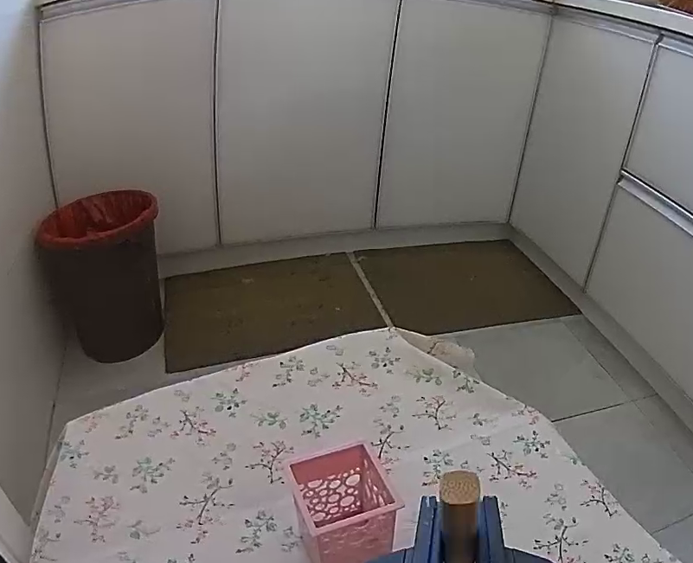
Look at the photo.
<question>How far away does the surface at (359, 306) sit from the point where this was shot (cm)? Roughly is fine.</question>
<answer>125 cm or so.</answer>
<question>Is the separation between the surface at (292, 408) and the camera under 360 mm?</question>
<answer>no</answer>
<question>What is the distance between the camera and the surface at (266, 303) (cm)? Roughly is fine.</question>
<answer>It's about 126 cm away.</answer>
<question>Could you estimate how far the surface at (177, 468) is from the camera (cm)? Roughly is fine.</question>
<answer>The surface at (177, 468) sits about 53 cm away.</answer>
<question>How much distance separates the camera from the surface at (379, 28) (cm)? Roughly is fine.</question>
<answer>Depth: 113 cm.</answer>
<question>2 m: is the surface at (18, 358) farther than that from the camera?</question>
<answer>no</answer>
